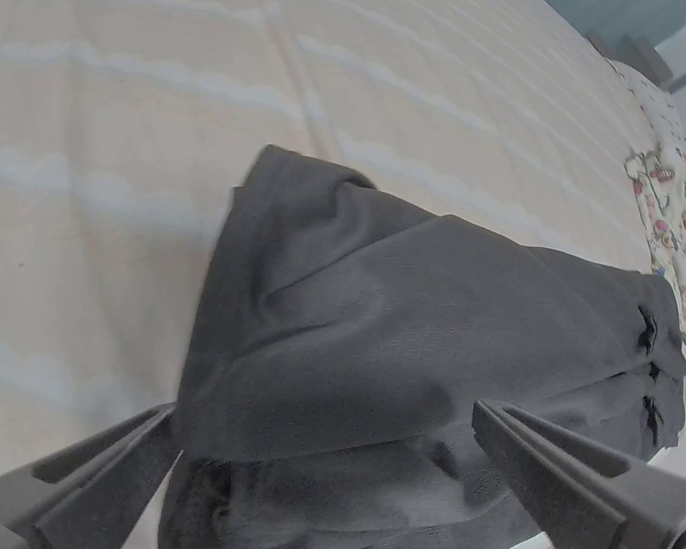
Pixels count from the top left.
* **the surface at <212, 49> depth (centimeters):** 14.1
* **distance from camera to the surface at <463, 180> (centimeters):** 19.3
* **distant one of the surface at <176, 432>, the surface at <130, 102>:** surface at <130, 102>
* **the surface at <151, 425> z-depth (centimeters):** 7.0
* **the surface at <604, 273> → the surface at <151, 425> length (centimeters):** 33.7
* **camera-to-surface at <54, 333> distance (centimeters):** 8.3
